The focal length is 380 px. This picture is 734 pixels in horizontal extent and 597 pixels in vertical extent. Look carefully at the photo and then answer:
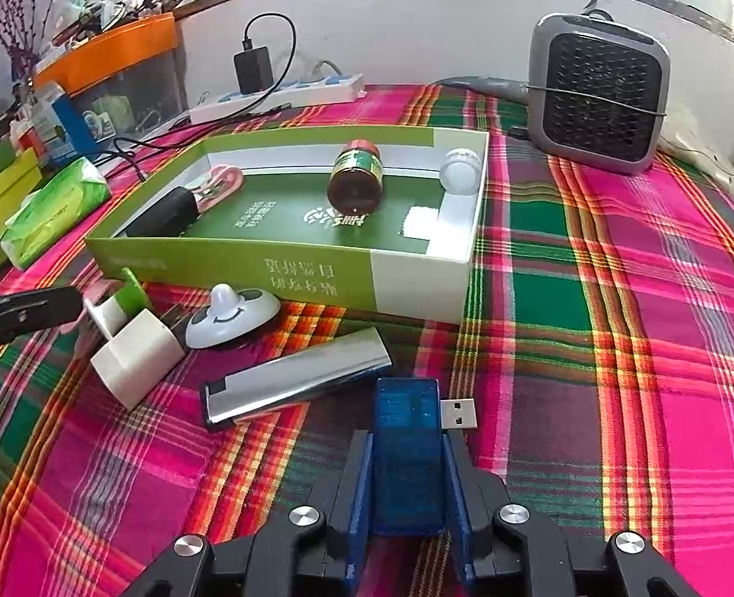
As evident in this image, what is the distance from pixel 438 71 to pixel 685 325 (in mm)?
501

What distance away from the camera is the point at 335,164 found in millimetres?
223

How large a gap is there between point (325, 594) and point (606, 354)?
14.3cm

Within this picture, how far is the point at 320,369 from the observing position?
141 mm

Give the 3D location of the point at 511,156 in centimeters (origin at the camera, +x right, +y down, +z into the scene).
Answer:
(11.5, -12.0, 28.4)

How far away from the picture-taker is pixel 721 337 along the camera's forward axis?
5.35 inches

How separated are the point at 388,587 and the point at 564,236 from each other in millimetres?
201

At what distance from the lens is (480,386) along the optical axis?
13.8 cm

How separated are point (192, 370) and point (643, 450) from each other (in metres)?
0.192

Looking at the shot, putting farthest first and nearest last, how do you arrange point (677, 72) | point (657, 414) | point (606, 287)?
point (677, 72)
point (606, 287)
point (657, 414)

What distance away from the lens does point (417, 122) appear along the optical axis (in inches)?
14.42

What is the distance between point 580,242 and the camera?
0.646ft

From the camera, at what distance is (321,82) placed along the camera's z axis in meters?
0.458

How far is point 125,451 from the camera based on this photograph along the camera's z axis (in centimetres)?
13.2

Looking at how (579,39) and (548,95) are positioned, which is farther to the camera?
(548,95)

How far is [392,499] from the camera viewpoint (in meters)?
0.098

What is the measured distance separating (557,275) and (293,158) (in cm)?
21.6

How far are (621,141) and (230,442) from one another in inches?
13.12

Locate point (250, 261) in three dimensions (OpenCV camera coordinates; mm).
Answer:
(-53, -18, 170)

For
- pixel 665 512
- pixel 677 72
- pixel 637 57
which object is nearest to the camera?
pixel 665 512

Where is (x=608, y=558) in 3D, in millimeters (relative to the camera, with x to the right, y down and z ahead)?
(48, 51, 51)

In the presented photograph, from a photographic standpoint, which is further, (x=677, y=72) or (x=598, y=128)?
(x=677, y=72)

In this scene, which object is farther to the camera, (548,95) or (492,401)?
(548,95)
